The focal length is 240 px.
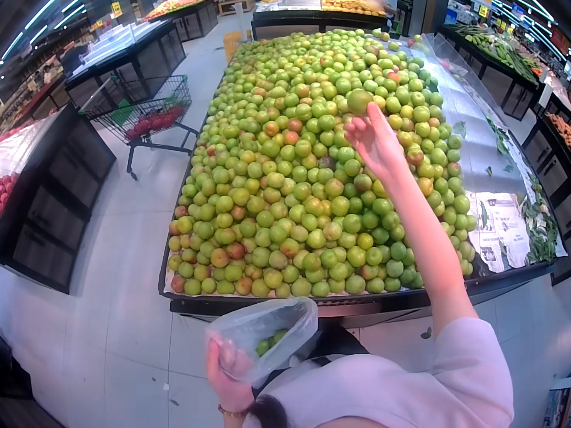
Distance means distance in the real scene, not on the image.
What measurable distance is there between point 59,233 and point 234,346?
2.028 metres

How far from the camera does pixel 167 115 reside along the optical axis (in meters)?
1.437

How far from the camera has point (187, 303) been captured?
553 millimetres

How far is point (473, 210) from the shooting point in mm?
524

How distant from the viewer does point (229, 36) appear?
207.6 centimetres

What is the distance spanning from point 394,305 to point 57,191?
7.653 feet

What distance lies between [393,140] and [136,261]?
5.575 feet

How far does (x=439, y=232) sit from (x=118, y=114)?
6.565ft

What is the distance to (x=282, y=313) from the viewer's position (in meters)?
0.460

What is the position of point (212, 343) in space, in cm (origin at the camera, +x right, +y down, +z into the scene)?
(-9.7, 17.3, 27.2)

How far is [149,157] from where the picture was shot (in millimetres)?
1942

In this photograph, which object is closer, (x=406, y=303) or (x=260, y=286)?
(x=260, y=286)

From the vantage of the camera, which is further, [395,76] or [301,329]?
[395,76]

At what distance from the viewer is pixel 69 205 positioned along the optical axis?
1.373 m

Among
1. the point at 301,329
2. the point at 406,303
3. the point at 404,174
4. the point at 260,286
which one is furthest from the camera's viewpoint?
the point at 406,303

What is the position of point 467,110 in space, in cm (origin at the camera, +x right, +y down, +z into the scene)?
(63.8, -37.2, 59.0)

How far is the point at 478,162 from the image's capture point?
1.920ft

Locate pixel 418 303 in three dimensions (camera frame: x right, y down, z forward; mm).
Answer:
(376, 244, 557)

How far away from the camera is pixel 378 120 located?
0.302m

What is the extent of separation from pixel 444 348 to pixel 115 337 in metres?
1.807

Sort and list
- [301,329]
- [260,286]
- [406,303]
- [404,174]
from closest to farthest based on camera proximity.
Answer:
[404,174] → [301,329] → [260,286] → [406,303]

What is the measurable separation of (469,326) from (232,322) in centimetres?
32.3
